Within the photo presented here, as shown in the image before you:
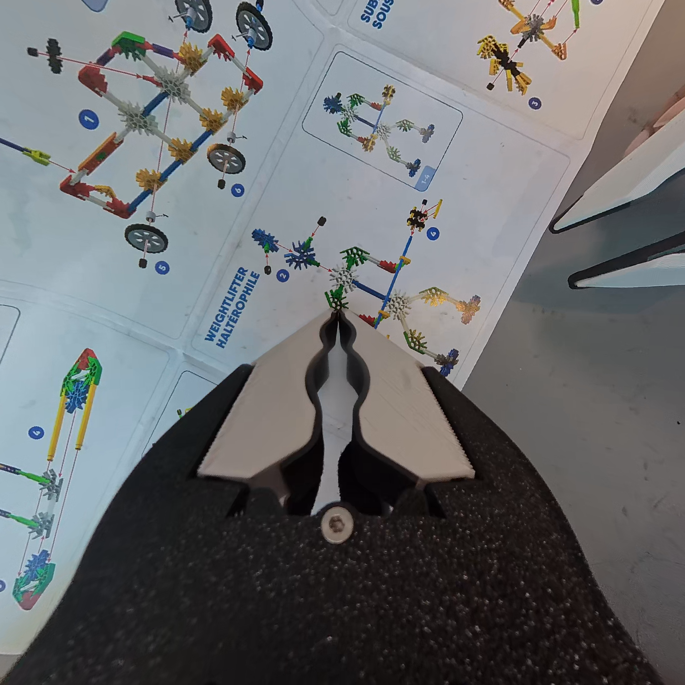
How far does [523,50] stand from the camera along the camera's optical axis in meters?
0.150

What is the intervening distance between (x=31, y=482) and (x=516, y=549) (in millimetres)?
220

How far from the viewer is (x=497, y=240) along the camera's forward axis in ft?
0.505

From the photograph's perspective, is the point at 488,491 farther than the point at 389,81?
No

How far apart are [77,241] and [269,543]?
0.524 ft

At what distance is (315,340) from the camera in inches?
4.30

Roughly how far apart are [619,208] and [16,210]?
230 mm

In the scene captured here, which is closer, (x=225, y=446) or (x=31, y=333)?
(x=225, y=446)

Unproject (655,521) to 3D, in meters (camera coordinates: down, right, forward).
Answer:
(0.098, 0.172, 0.158)

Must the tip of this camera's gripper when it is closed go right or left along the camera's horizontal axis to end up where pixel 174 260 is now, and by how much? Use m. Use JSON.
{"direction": "left", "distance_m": 0.088}

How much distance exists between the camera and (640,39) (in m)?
0.149

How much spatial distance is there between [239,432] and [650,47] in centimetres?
26.8

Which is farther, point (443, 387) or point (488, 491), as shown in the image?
point (443, 387)

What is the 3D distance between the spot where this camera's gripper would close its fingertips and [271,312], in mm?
38

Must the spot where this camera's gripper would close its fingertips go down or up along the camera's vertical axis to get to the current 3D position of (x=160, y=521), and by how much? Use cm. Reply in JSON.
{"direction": "down", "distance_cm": 4.9}

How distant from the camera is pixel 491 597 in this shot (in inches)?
1.72

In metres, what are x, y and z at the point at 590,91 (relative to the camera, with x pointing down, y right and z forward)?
(-0.132, 0.130, 0.151)

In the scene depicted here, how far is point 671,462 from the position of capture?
6.17 inches

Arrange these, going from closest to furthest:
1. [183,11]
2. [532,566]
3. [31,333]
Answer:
[532,566] → [183,11] → [31,333]

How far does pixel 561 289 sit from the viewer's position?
154 millimetres

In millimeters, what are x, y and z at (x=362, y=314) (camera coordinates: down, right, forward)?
(-15, 11, 155)

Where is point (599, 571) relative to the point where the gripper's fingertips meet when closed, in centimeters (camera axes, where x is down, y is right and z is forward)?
(14.1, 14.2, 0.6)

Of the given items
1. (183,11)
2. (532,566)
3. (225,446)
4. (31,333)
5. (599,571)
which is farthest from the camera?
(599,571)

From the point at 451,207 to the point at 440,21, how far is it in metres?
0.095

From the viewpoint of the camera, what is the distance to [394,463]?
0.067 meters

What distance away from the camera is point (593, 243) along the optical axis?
0.154 metres

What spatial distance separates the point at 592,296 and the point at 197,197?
21.5 centimetres
